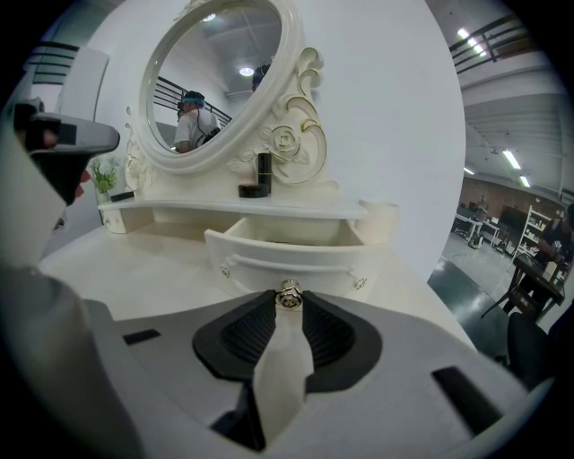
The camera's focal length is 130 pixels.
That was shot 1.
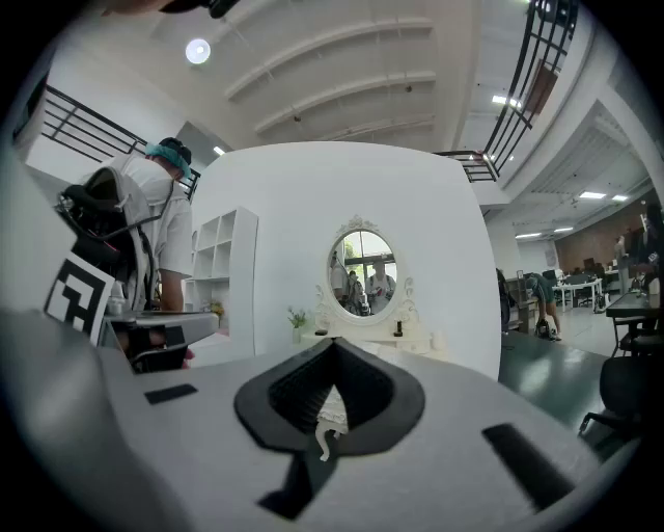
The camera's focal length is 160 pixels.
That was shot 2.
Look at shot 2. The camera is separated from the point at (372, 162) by 112.4 cm.
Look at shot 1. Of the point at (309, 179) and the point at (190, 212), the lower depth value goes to the point at (309, 179).
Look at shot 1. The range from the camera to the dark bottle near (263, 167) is 23.1 cm.
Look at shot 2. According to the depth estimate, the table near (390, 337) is 77.0 cm from the camera.
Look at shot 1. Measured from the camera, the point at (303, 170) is 26.3 cm away.
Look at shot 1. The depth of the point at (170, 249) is 21.8 cm.
